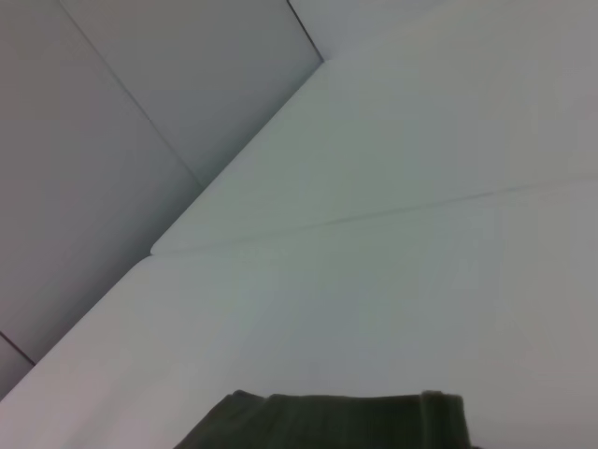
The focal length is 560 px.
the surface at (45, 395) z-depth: 65 cm.
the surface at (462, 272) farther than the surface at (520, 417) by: 11 cm.
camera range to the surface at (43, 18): 85 cm.
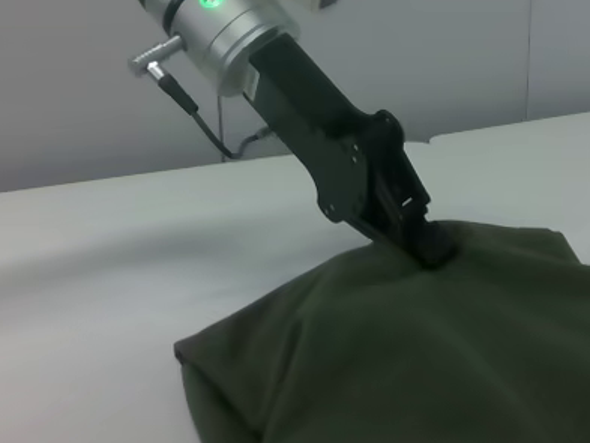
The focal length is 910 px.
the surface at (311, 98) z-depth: 55 cm.
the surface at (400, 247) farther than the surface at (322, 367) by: 11 cm.
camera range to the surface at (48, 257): 65 cm.
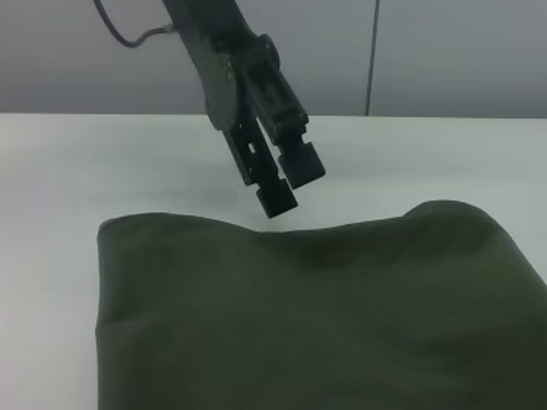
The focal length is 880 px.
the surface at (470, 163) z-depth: 69 cm.
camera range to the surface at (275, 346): 41 cm.
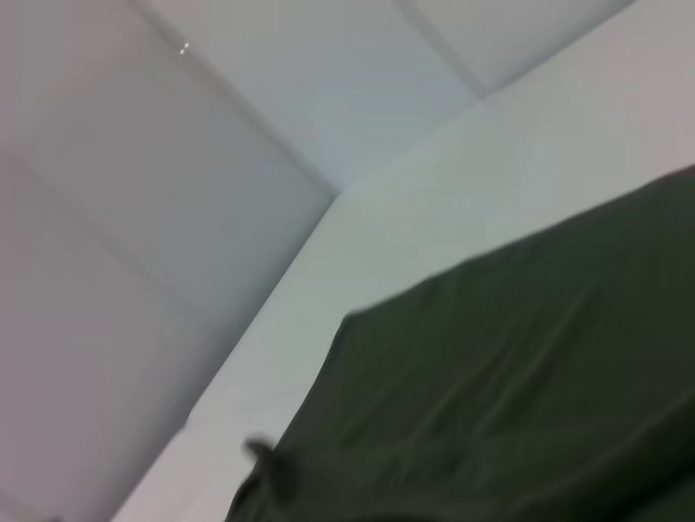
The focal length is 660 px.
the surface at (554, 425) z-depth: 38 cm.
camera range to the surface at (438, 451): 45 cm.
